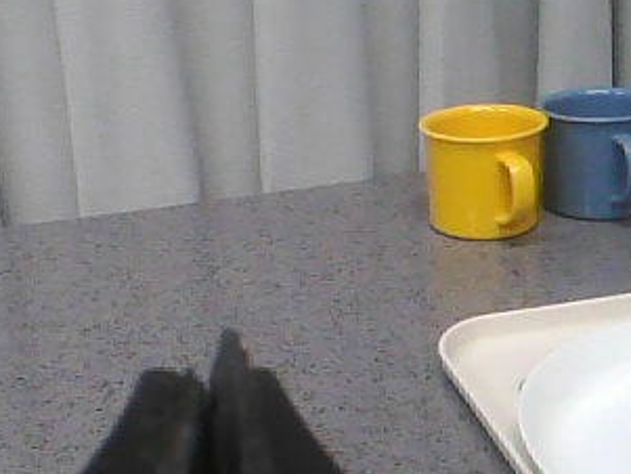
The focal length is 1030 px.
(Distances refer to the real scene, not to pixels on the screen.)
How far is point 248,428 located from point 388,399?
1.294ft

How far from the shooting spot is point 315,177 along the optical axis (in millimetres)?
783

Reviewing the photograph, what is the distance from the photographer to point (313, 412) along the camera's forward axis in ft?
1.577

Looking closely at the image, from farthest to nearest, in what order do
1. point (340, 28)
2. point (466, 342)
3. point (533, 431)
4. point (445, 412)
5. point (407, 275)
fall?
point (340, 28), point (407, 275), point (466, 342), point (445, 412), point (533, 431)

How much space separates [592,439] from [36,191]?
0.453 meters

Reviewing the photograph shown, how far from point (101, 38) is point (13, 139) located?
0.330 ft

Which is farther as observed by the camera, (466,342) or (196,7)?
(196,7)

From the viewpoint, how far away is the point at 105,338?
1.847 feet

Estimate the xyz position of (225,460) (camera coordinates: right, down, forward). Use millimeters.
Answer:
(-9, 23, 106)

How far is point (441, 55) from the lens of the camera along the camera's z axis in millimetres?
756

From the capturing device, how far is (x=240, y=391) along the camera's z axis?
0.368 feet

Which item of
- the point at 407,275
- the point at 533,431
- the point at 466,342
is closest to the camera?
the point at 533,431

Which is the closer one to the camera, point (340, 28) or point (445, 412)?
point (445, 412)

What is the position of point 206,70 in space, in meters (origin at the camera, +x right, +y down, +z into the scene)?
(-0.080, -0.122, 0.747)

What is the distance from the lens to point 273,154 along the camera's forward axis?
2.512 ft

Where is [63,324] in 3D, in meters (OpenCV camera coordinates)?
(-0.145, 0.050, 0.582)

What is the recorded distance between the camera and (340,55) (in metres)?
0.753

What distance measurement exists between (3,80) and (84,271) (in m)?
0.164

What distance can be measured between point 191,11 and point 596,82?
310 mm

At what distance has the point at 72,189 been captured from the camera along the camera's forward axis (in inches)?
29.46

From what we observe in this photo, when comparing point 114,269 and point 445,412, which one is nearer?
point 445,412

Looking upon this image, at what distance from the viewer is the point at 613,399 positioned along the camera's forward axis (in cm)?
47.7

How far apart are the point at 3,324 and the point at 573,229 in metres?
0.359
